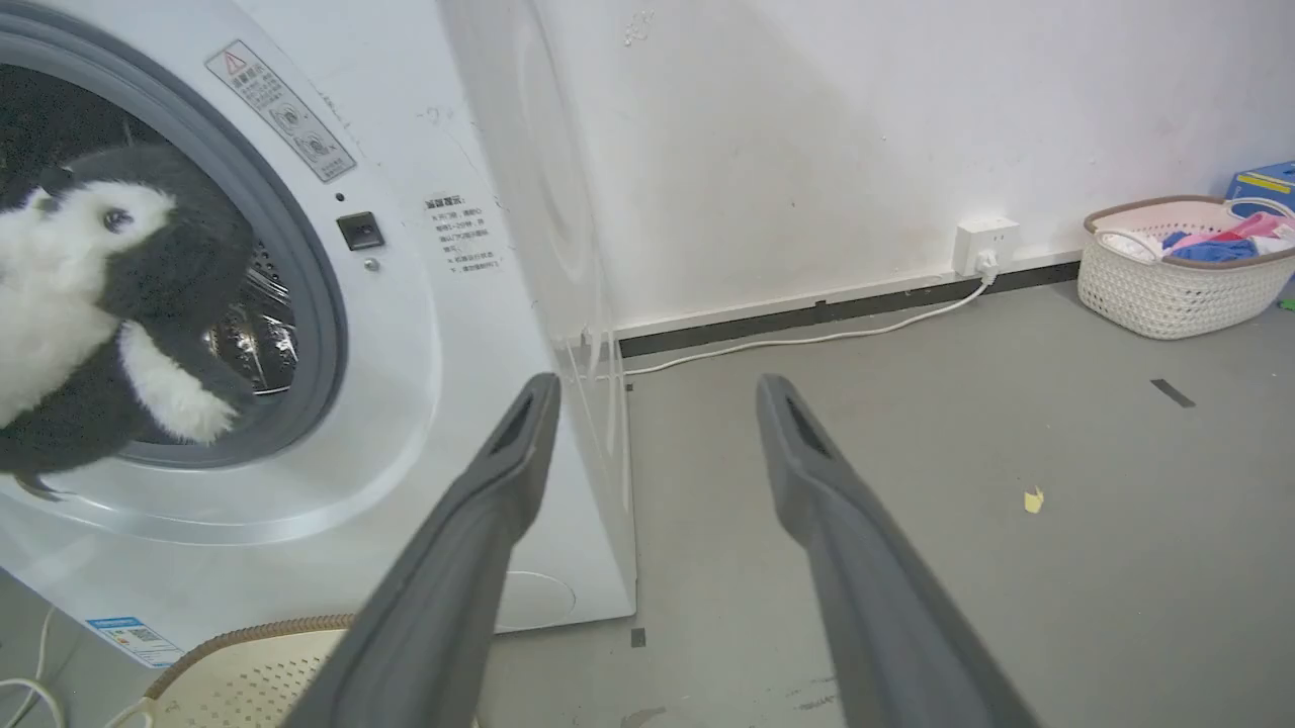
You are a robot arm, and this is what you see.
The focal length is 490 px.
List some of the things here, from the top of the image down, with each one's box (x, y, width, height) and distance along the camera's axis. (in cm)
1. white washing machine: [0, 0, 636, 666]; 27.3 cm
2. white power socket: [952, 217, 70, 60]; 85.6 cm
3. beige plastic laundry basket: [110, 615, 243, 113]; 47.6 cm

